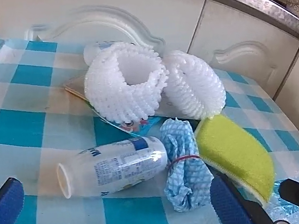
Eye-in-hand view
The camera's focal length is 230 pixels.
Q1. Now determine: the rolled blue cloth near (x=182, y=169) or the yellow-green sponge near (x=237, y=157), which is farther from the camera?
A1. the yellow-green sponge

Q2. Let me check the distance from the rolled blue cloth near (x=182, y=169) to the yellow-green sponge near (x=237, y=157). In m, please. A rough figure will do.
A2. 0.09 meters

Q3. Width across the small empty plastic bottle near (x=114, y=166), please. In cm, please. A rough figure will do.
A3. 4 centimeters

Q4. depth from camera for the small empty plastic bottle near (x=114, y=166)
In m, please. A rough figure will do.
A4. 0.18 meters

